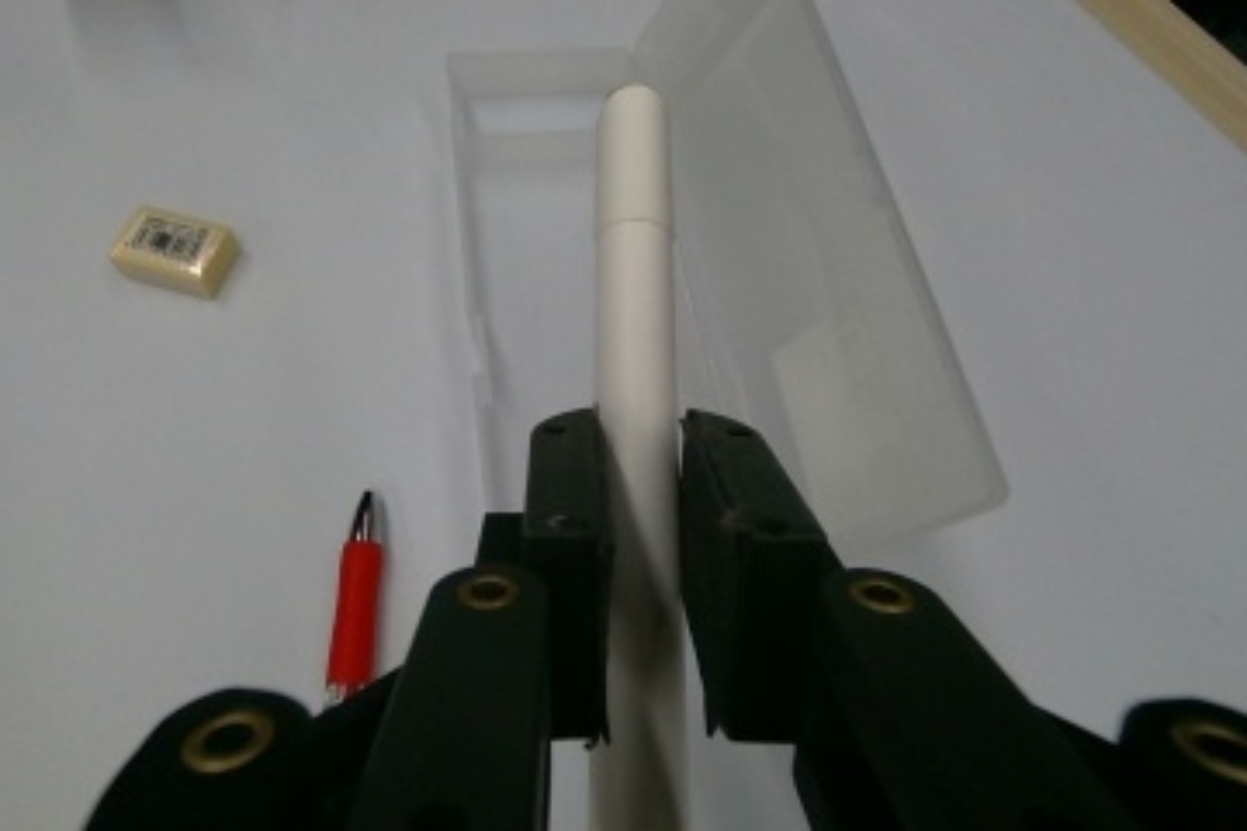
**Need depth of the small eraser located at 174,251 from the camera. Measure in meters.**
Relative to the camera, the small eraser located at 174,251 sits at a depth of 0.24 meters.

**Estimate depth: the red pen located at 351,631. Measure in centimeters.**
The estimated depth of the red pen located at 351,631 from the camera is 20 centimeters.

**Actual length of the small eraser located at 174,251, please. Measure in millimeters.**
Physically, the small eraser located at 174,251 is about 36 millimeters in length.

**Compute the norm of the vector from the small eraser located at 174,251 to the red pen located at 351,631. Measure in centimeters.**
The estimated distance from the red pen located at 351,631 to the small eraser located at 174,251 is 14 centimeters.

